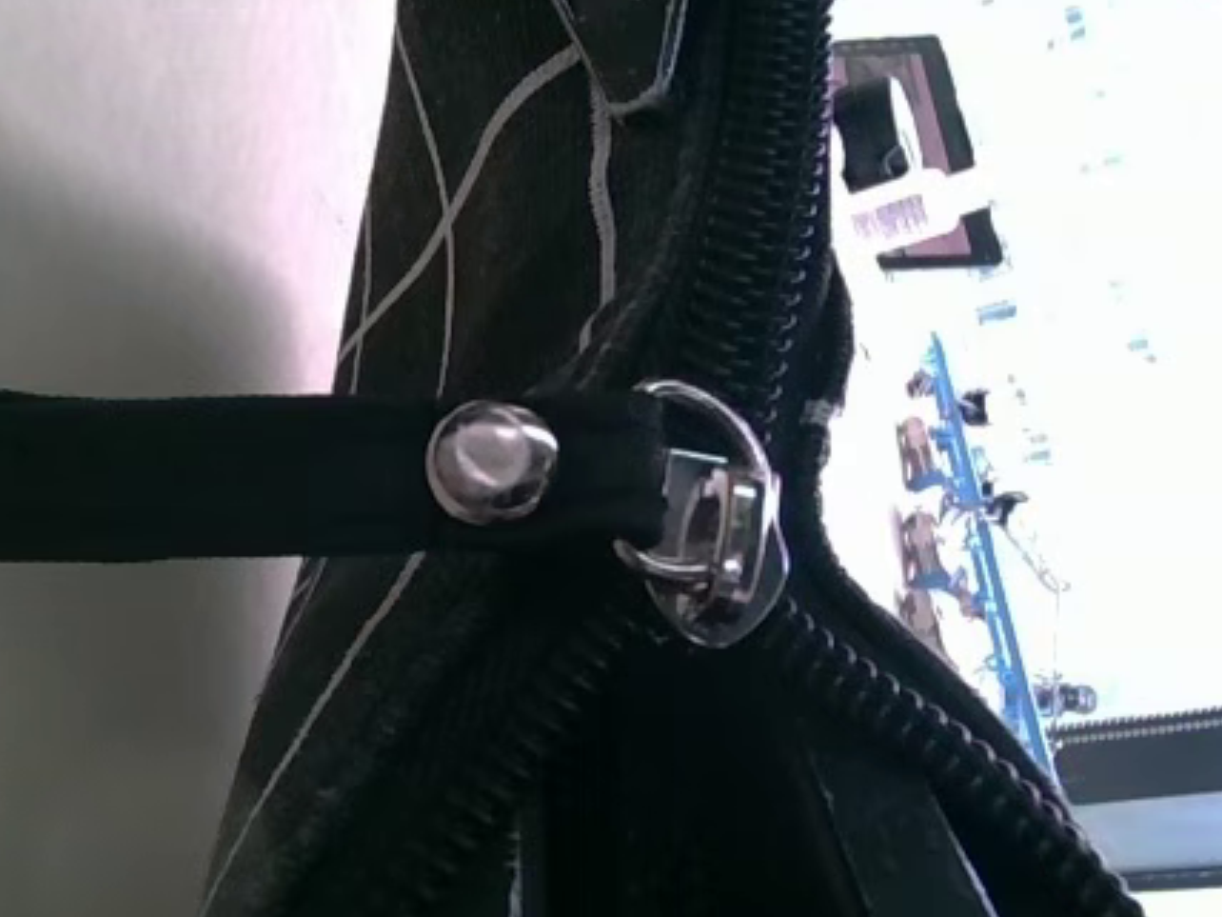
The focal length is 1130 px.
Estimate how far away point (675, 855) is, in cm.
6.7
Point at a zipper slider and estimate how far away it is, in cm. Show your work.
Position in the image: (718, 569)
Edge pixels: (690, 638), (723, 404)
Size in the image = √((723 − 690)² + (638 − 404)²) = 236 px
Actual size ≈ 1.4 cm
Depth = focal length × actual size ÷ size in the image = 1130 × 1.4 ÷ 236 = 6.7 cm
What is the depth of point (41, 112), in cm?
15.6
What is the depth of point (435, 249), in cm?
11.8
